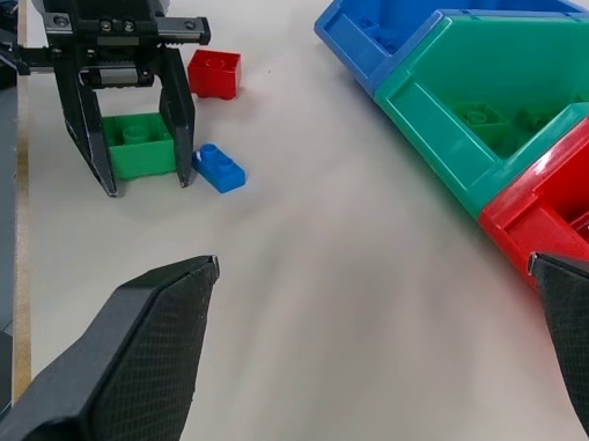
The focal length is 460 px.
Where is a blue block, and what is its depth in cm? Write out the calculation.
Location: (220, 170)
Edges: (198, 150), (238, 187)
Span in pixels = sqrt((238 - 198)**2 + (187 - 150)**2) = 54 px
Real span ~ 3.1 cm
Distance = focal length * real span / span in pixels = 460 * 3.1 / 54 = 26.4 cm
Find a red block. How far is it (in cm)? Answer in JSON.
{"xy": [215, 72], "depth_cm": 30.1}
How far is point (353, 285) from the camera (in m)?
0.211
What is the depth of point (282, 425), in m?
0.159
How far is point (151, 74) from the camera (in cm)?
25.2
